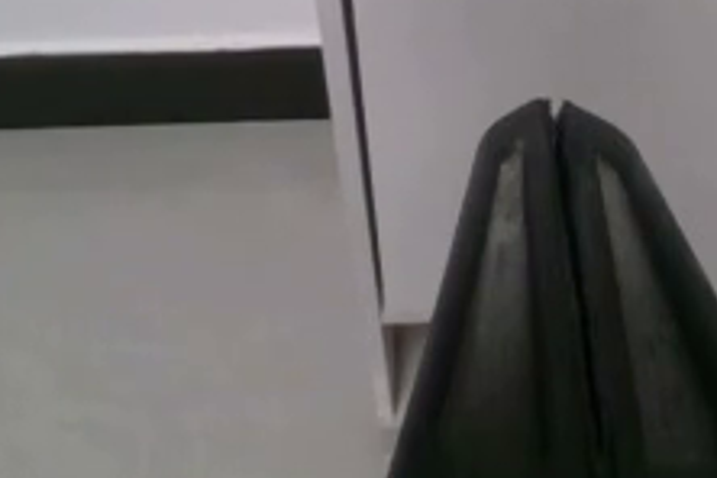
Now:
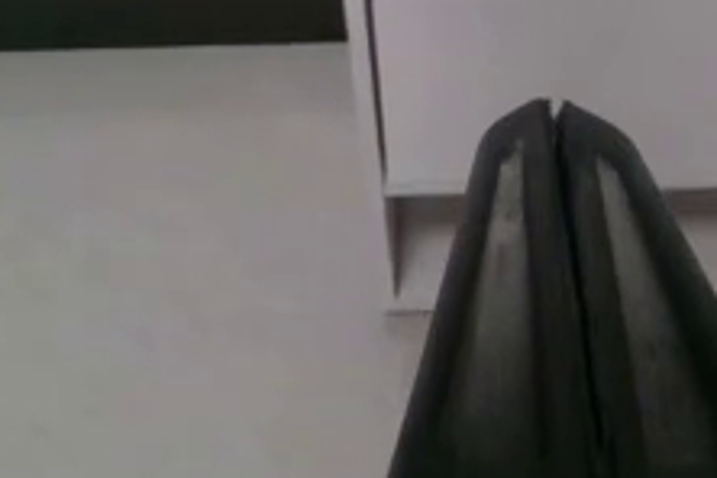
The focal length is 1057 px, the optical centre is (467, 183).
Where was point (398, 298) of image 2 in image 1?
[393, 418]
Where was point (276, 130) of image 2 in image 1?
[263, 221]
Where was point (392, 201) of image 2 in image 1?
[389, 326]
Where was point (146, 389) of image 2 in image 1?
out of view
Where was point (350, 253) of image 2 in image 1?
[342, 361]
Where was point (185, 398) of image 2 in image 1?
out of view
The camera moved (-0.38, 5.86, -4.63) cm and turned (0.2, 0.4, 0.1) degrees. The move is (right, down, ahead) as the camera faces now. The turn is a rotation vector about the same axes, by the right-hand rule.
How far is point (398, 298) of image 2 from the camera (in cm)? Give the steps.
In image 1: (393, 418)
Lens distortion: small
With the camera's turn undone = (393, 418) rotated by (-0.2, -0.4, -0.1) degrees = (386, 422)
Parallax in y = 422 - 298 = 124 px
Pixels from centre = 422 - 183 = 239 px
Depth = (focal length * move down - pixels from centre * move ahead) / parallax = (1057 * 5.86 - 239 * (-4.63)) / 124 = (6194.02 - (-1106.57)) / 124 = 7300.59 / 124 = 58.9 cm
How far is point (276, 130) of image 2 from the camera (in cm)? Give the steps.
In image 1: (263, 221)
Lens distortion: small
With the camera's turn undone = (263, 221) rotated by (-0.2, -0.4, -0.1) degrees = (255, 225)
Parallax in y = 225 - 130 = 95 px
Pixels from centre = 225 - 183 = 42 px
Depth = (focal length * move down - pixels from centre * move ahead) / parallax = (1057 * 5.86 - 42 * (-4.63)) / 95 = (6194.02 - (-194.46)) / 95 = 6388.48 / 95 = 67.2 cm
